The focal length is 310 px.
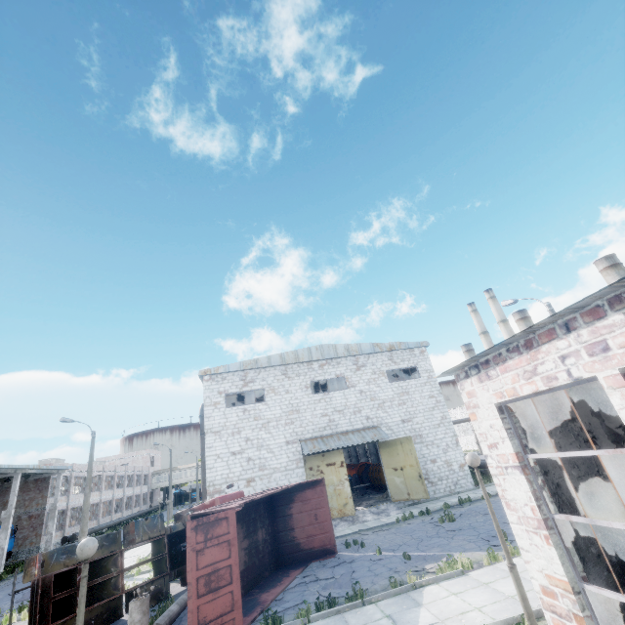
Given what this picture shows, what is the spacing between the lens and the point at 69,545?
1119cm

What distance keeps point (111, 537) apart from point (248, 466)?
963 cm

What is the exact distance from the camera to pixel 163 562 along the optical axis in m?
13.3

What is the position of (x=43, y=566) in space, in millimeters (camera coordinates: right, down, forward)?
(-9033, 8541, 10492)

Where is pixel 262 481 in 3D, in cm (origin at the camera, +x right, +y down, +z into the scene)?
(-335, 1129, 2083)

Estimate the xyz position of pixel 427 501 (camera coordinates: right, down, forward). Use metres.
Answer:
(7.86, 12.94, 21.41)

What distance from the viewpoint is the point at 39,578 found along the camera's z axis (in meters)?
10.1

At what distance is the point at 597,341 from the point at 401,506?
21.8 meters

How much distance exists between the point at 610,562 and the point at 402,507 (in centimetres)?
1887

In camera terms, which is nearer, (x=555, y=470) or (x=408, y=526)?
(x=555, y=470)

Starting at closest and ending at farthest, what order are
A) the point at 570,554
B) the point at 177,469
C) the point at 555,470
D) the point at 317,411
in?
1. the point at 570,554
2. the point at 555,470
3. the point at 317,411
4. the point at 177,469

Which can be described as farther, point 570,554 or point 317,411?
point 317,411

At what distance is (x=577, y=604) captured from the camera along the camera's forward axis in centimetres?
402

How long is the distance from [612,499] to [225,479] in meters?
20.4

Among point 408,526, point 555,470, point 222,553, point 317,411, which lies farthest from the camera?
point 317,411

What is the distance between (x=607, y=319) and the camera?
3.38 m

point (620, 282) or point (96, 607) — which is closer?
point (620, 282)

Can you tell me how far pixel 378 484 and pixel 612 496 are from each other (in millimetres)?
27253

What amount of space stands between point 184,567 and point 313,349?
1531cm

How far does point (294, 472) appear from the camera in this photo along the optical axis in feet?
70.2

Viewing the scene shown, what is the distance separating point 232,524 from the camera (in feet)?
30.0

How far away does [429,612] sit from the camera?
792 centimetres

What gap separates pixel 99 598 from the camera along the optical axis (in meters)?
11.4
